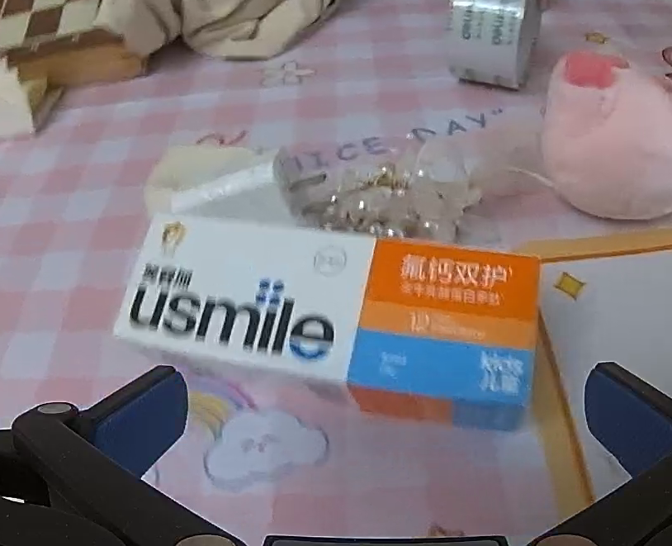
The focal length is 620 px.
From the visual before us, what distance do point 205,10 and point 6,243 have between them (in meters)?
0.228

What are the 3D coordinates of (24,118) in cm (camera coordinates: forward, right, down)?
(38.5, -22.1, -10.3)

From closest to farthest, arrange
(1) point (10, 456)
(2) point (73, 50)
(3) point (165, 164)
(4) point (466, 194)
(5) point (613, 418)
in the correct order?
(1) point (10, 456) < (5) point (613, 418) < (4) point (466, 194) < (3) point (165, 164) < (2) point (73, 50)

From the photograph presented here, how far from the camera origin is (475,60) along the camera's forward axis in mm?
350

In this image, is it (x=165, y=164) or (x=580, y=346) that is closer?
(x=580, y=346)

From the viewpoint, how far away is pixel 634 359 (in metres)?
0.227

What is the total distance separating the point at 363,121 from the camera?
36.3 cm

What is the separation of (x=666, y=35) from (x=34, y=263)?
1.599ft

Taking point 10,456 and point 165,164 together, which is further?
point 165,164

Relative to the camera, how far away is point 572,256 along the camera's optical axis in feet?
0.883

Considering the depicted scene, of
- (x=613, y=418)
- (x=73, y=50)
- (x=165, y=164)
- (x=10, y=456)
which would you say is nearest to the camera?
(x=10, y=456)

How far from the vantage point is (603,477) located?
0.637 ft

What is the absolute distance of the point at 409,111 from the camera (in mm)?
367

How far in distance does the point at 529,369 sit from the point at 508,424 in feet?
0.101

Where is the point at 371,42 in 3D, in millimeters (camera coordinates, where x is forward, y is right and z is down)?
(441, 25, -172)

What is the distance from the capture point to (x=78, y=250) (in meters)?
0.304

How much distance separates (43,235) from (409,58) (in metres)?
0.271

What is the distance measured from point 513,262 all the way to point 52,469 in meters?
0.158

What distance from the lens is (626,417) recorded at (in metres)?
0.112

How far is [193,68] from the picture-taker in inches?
17.12

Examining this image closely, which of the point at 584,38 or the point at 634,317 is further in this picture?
the point at 584,38

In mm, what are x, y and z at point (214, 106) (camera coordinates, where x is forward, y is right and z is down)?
(391, -81, -108)

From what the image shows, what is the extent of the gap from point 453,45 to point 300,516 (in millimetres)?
277
